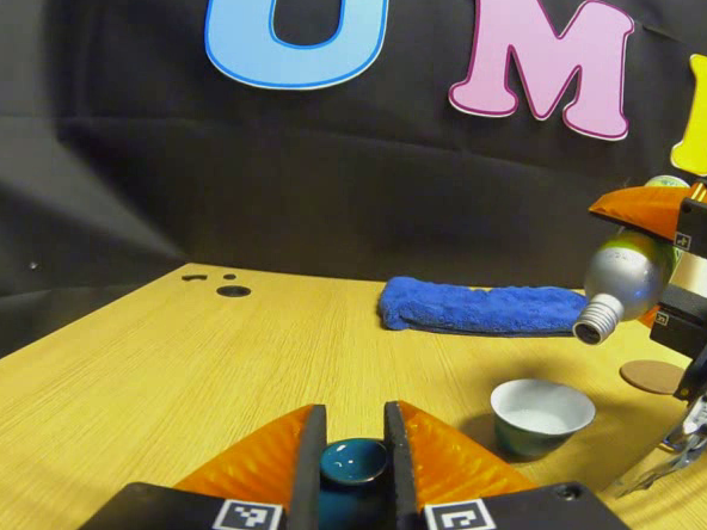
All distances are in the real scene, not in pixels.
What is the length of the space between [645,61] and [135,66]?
99.6 cm

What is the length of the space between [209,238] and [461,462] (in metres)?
0.66

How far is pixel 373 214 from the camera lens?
66.0 cm

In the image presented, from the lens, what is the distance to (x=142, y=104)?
534mm

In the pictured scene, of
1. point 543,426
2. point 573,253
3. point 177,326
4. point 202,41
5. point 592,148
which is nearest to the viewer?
point 543,426

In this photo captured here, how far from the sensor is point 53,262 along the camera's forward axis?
59.9cm

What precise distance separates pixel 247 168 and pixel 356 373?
43.0 cm

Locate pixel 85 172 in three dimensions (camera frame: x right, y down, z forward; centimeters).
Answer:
(-49.7, -17.9, 56.9)

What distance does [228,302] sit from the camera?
551mm

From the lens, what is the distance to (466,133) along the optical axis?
1.965 feet

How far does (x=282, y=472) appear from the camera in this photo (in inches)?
3.69

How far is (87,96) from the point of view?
1.664ft

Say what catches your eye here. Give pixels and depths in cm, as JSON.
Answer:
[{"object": "blue towel", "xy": [469, 308], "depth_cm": 52.3}, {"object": "wooden table", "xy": [154, 392], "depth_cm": 27.5}, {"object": "black cloth wall", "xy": [94, 153], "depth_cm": 55.9}, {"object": "dark teal teacup lid", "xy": [354, 466], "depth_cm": 11.0}]

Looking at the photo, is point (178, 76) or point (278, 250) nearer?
point (178, 76)

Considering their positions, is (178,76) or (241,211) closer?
(178,76)

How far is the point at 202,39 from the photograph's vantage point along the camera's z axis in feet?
1.61

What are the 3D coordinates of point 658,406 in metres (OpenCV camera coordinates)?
(0.297, 0.170, 0.266)

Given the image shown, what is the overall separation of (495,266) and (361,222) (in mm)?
274
